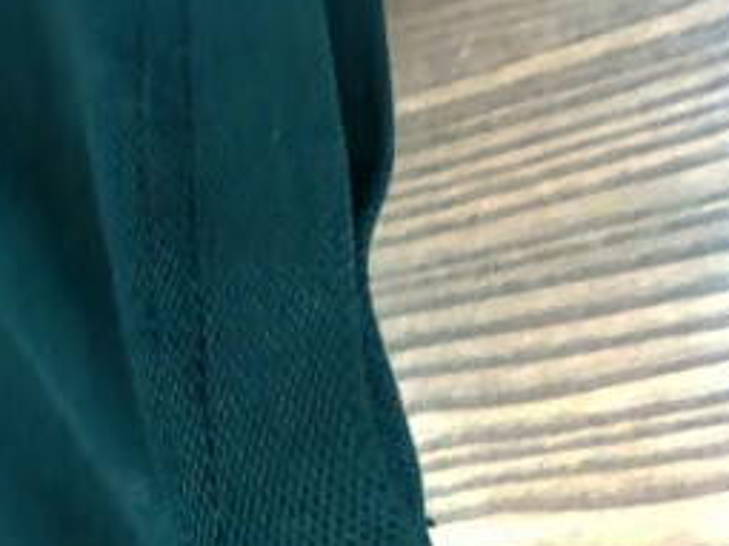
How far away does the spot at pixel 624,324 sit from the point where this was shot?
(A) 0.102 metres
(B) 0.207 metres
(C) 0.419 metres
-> (B)
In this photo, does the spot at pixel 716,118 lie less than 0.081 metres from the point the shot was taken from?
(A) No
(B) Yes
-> (A)
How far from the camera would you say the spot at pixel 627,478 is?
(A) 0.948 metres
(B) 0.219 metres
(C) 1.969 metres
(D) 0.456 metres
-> (B)
